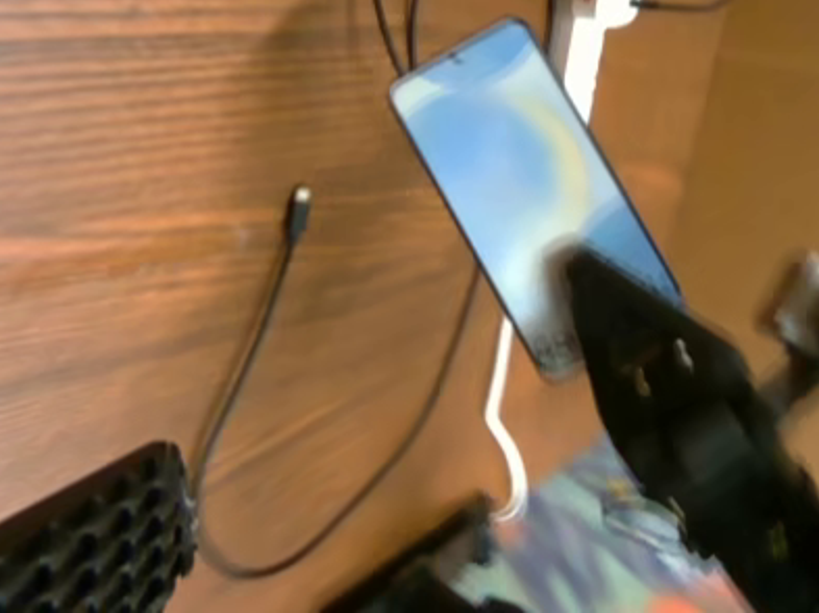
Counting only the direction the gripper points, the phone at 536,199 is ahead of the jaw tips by 8.6 in.
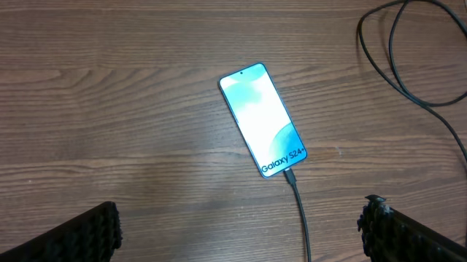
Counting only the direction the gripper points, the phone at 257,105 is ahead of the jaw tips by 10.0 in.
